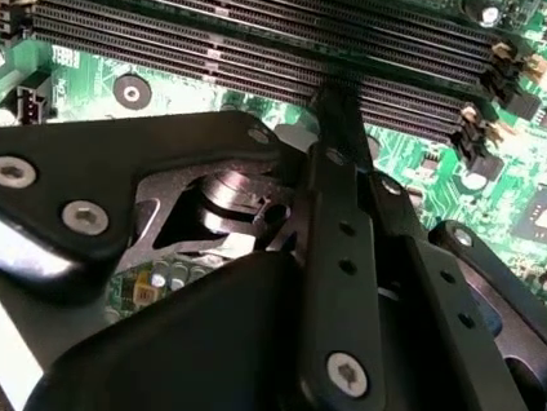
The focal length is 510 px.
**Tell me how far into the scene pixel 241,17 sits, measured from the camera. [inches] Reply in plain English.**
It's roughly 5.3 inches from the lens.

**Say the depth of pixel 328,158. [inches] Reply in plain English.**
Estimated at 4.6 inches.

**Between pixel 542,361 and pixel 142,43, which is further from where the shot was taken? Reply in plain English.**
Pixel 142,43 is the more distant one.

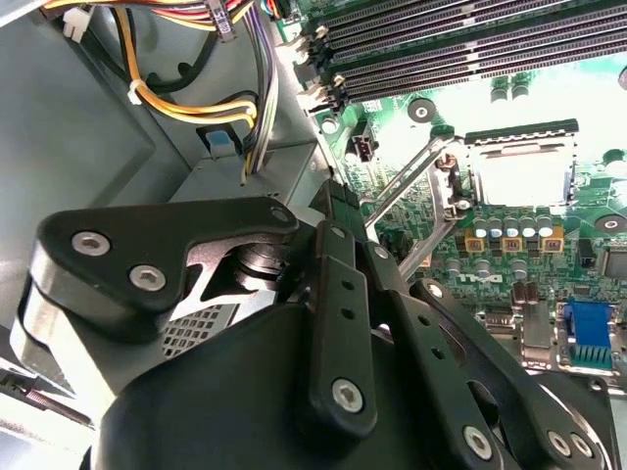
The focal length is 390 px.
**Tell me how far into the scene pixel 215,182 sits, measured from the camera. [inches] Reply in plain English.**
It's roughly 8.7 inches from the lens.

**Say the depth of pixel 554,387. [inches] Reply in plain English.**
Estimated at 7.7 inches.

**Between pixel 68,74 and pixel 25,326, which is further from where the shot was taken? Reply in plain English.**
Pixel 68,74 is the more distant one.

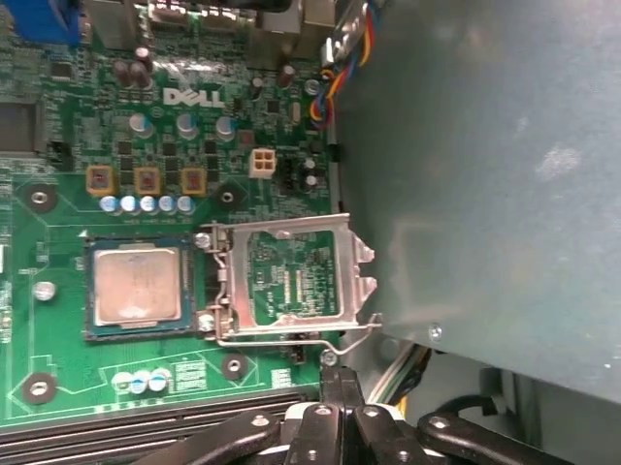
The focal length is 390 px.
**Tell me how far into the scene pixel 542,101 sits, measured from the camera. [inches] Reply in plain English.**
It's roughly 3.2 inches from the lens.

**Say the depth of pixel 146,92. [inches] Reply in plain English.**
Estimated at 6.7 inches.

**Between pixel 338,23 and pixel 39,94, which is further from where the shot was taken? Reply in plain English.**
Pixel 338,23 is the more distant one.

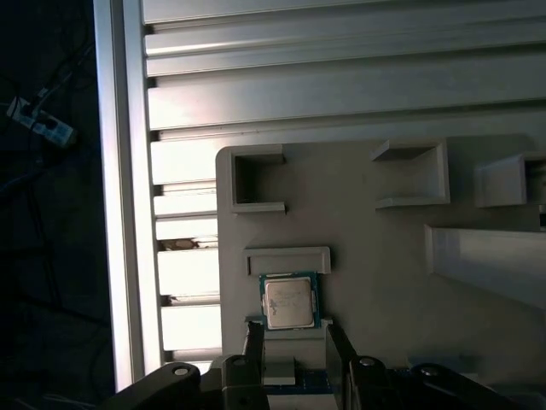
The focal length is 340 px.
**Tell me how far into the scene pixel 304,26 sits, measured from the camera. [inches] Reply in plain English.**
It's roughly 9.5 inches from the lens.

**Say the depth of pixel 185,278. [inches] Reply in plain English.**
Estimated at 9.5 inches.

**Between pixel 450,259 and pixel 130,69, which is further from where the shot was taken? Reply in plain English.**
Pixel 130,69 is the more distant one.

